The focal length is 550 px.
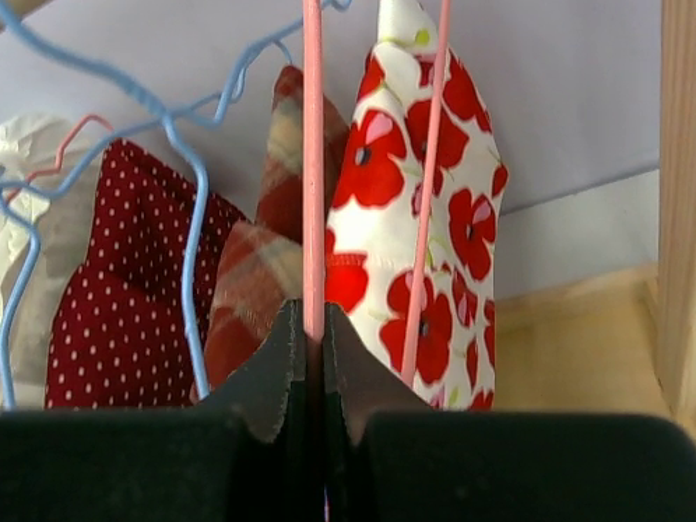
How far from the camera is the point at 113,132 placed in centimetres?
49.0

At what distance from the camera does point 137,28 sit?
1.356ft

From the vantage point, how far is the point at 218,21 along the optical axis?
1.365 feet

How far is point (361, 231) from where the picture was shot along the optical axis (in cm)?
29.8

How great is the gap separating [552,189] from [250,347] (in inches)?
18.01

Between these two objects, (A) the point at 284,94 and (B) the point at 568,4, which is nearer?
(A) the point at 284,94

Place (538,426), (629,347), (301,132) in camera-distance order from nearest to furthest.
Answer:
1. (538,426)
2. (301,132)
3. (629,347)

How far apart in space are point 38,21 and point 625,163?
590 mm

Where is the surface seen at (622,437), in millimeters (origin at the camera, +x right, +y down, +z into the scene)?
(17, 11, 34)

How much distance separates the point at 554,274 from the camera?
61.5cm

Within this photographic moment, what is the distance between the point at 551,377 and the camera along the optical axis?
0.560 metres

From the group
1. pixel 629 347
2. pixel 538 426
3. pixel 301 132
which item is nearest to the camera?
pixel 538 426

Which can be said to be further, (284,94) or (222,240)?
(222,240)

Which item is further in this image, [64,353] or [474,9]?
[474,9]

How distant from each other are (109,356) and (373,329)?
0.190 m

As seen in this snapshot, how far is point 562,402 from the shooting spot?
546mm

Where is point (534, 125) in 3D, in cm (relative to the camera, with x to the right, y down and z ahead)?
(18.6, -13.6, 55.1)

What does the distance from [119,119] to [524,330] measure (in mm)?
457

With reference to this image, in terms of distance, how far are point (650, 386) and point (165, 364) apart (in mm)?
434

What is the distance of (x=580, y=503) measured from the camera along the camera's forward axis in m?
0.032

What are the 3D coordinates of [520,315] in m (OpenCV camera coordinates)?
(0.179, 0.056, 0.580)

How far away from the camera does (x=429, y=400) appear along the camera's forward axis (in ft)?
0.979

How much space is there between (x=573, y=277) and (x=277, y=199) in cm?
38.7
